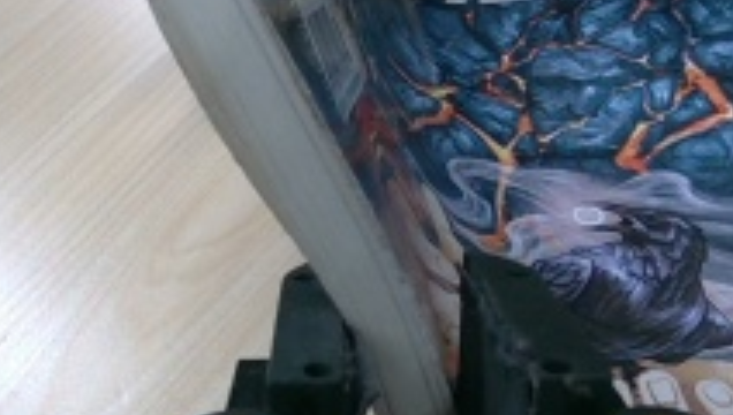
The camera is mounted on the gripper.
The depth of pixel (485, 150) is 21.9 centimetres.
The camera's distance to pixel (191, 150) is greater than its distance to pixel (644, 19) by 4.1 centimetres.
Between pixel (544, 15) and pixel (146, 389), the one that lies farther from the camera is pixel (544, 15).
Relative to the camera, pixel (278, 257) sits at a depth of 22.8 centimetres.
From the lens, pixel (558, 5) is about 26.2 centimetres away.
